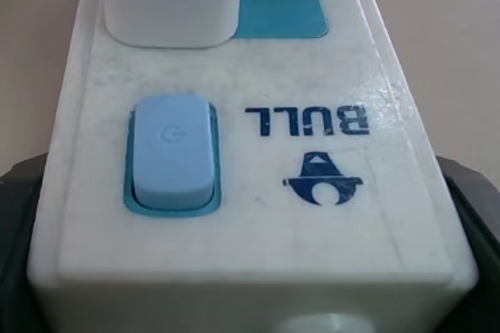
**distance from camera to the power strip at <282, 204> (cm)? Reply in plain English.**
The power strip at <282, 204> sits 7.1 centimetres from the camera.

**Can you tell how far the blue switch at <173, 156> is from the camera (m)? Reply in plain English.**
The distance from the camera to the blue switch at <173, 156> is 0.073 metres.

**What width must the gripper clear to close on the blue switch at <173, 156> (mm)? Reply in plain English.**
The blue switch at <173, 156> is roughly 11 millimetres across.

